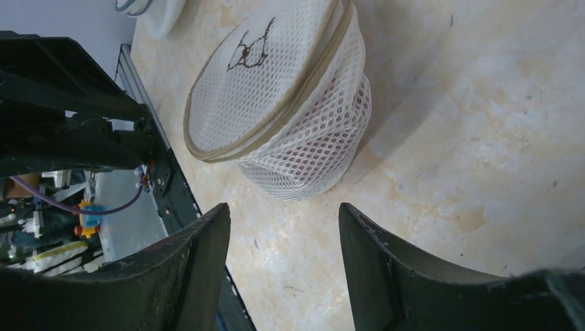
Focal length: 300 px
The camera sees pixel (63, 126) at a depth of 22.6 centimeters.
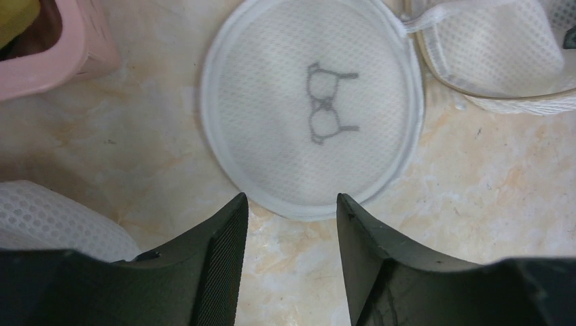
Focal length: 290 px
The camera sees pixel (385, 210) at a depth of 23.6 centimeters.
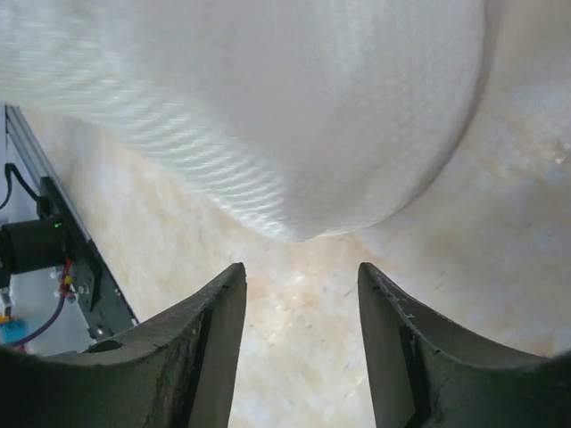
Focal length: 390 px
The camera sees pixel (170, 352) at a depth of 6.9 centimeters.
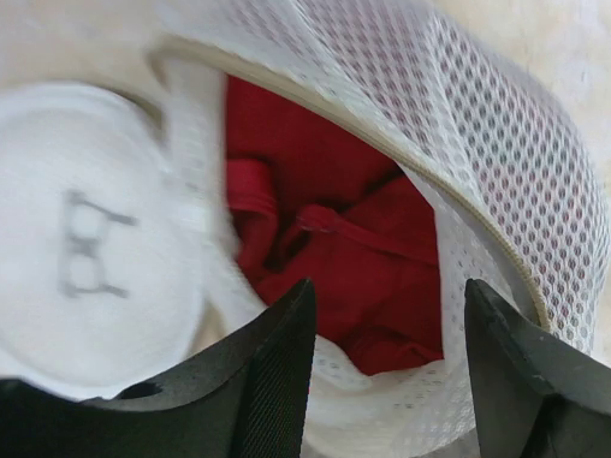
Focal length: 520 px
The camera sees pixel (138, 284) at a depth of 27.8 centimeters.
